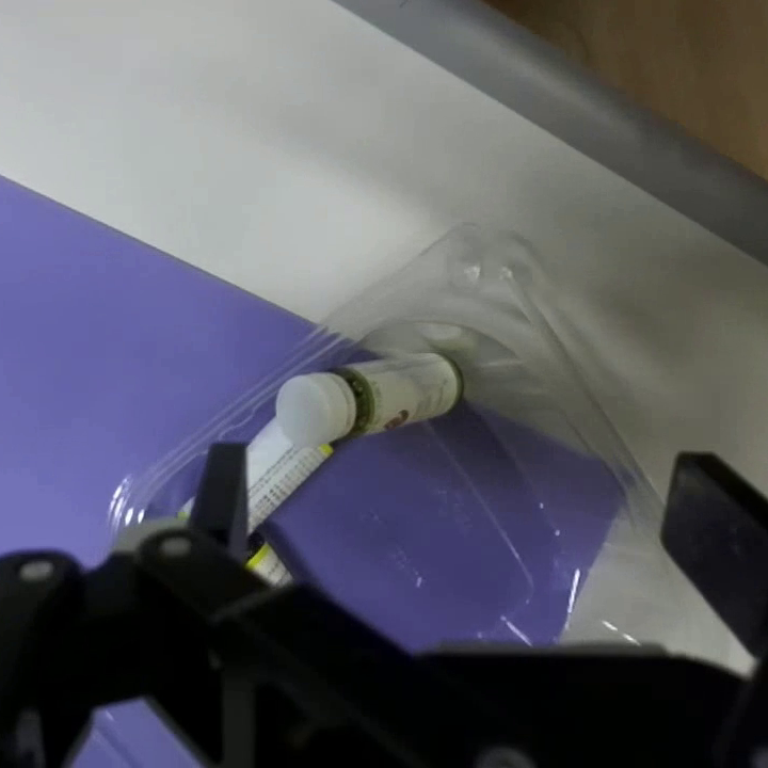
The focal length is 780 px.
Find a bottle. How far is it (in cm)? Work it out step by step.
Position in the image: (365, 398)
Endpoints: (361, 363), (376, 432)
Span in pixels = sqrt((376 - 361)**2 + (432 - 363)**2) = 71 px
Real span ~ 2.2 cm
Distance = focal length * real span / span in pixels = 780 * 2.2 / 71 = 24.2 cm
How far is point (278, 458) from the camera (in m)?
0.270
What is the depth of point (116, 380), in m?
0.287
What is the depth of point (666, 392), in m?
0.318
